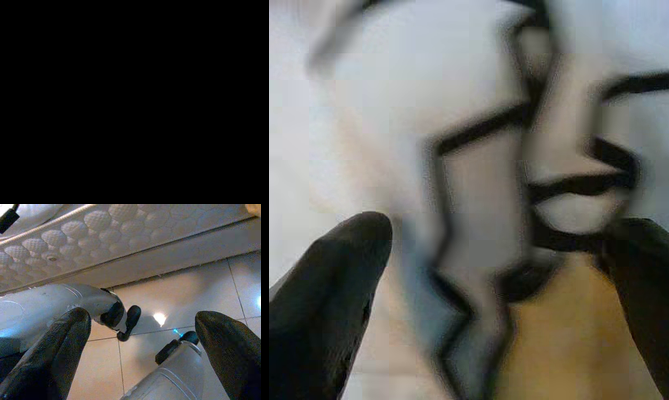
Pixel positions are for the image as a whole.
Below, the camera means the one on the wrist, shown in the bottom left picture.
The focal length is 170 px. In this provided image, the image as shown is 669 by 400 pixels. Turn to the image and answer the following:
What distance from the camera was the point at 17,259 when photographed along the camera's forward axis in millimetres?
500

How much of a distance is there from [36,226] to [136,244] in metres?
0.25

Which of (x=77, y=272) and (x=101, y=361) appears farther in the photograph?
(x=101, y=361)

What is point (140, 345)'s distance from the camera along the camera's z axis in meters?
0.72

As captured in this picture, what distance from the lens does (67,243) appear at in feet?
1.46

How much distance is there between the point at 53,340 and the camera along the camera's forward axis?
2.61 inches

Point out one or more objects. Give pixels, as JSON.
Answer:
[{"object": "tiled floor", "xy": [191, 298]}]

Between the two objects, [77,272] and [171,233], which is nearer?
[171,233]

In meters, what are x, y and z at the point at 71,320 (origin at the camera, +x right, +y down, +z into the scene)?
(-0.029, 0.010, 0.082)

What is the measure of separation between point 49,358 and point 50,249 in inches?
18.64

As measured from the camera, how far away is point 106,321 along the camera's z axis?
42.3 centimetres

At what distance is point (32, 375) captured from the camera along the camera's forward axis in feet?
0.18

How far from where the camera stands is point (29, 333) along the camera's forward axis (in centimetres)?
19.9

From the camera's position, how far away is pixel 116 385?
28.17 inches

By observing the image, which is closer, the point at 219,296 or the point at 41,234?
the point at 41,234

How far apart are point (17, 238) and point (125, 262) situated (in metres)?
0.31

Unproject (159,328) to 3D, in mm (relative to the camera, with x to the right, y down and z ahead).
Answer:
(126, 117, 699)

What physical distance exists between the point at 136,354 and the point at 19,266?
1.791ft
